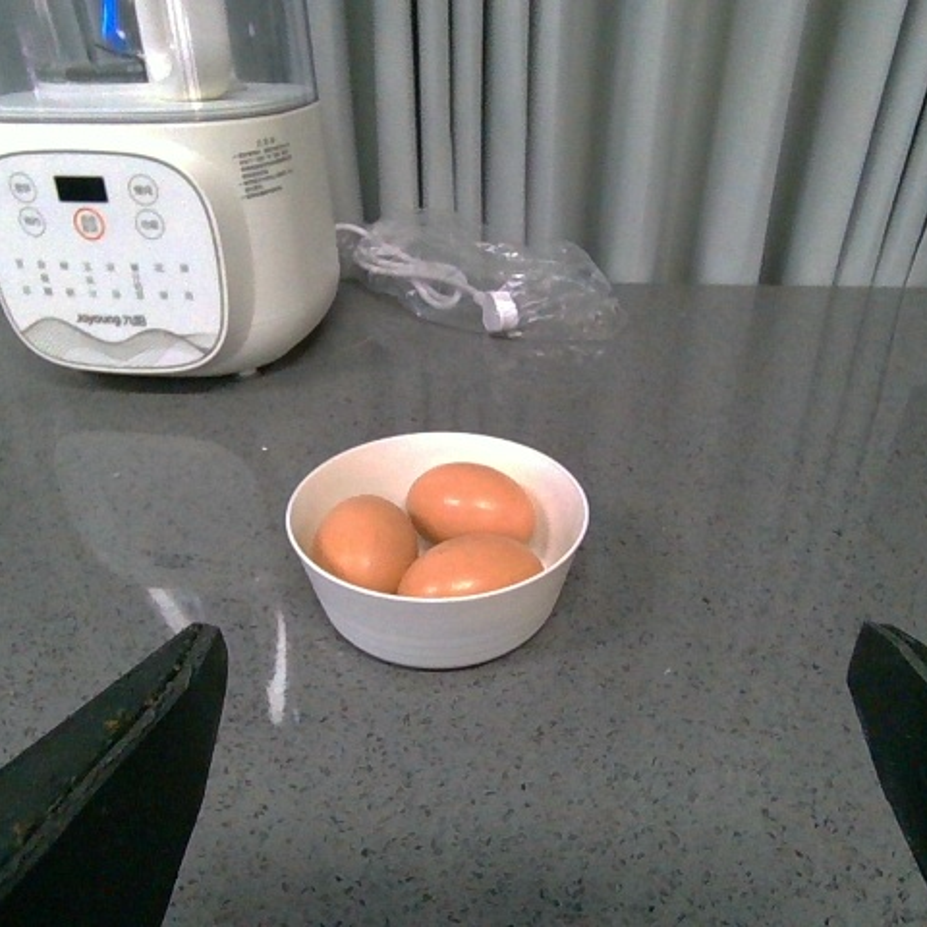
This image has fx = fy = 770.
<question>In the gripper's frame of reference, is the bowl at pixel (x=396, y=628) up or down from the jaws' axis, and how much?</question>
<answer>It's 11.2 centimeters down in the gripper's frame.</answer>
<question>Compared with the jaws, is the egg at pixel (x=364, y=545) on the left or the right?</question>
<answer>I'm going with left.</answer>
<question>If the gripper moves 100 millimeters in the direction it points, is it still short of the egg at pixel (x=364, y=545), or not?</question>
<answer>Yes.</answer>
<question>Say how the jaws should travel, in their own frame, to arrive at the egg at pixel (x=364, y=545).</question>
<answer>Go 4.5 centimeters left, 10.1 centimeters down and 16.4 centimeters forward.</answer>
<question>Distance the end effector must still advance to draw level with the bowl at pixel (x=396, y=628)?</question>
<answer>Close to 13.0 centimeters.</answer>
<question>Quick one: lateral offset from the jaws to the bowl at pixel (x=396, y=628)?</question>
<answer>About 3.1 centimeters left, I think.</answer>
